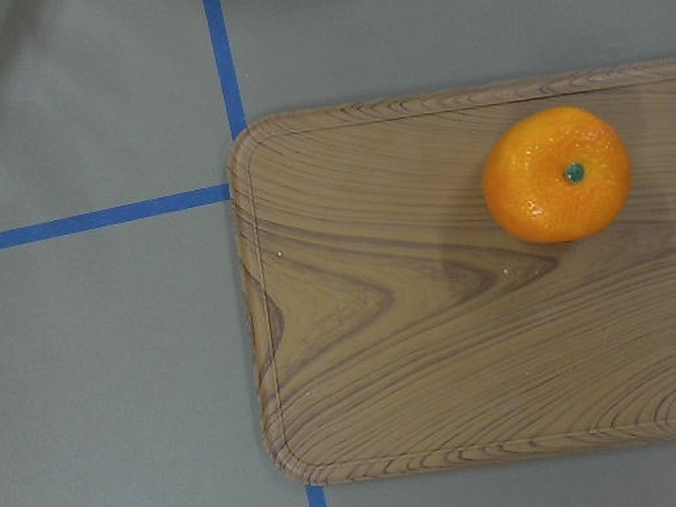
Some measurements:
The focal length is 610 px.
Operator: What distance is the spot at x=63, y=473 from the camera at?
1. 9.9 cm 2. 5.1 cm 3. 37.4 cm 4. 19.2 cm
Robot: 3.
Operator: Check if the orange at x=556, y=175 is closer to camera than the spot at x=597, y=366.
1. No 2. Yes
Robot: 2.
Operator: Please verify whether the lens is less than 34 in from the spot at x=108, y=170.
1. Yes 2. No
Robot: 1.
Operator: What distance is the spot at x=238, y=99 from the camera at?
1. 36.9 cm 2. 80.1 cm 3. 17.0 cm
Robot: 1.
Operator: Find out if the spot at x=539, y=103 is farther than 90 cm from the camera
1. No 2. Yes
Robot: 1.
